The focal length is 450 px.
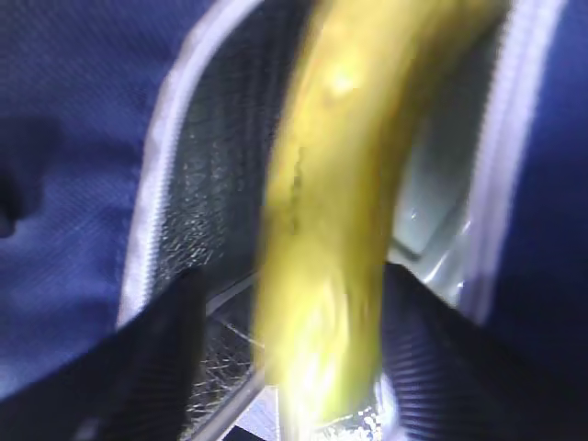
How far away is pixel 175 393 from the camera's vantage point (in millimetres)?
97

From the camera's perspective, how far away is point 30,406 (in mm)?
64

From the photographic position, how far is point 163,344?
0.291 ft

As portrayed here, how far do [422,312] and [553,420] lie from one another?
36 mm

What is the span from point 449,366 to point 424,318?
0.014m

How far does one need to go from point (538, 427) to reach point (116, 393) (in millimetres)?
58

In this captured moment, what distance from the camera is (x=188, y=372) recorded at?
4.22 inches

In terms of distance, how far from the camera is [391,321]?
0.110 meters

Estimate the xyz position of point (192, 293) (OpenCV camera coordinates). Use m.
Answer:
(-0.025, 0.022, 0.108)

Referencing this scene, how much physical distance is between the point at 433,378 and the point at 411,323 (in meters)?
0.013

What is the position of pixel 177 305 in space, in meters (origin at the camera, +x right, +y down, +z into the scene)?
(-0.026, 0.022, 0.098)

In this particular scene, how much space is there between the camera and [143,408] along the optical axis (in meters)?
0.078

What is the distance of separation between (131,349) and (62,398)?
15mm

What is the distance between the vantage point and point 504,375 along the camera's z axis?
7.1 centimetres

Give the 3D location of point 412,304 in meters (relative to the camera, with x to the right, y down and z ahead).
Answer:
(0.025, 0.022, 0.096)

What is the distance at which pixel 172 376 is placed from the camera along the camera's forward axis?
95 mm

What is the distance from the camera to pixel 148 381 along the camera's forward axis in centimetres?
8.0
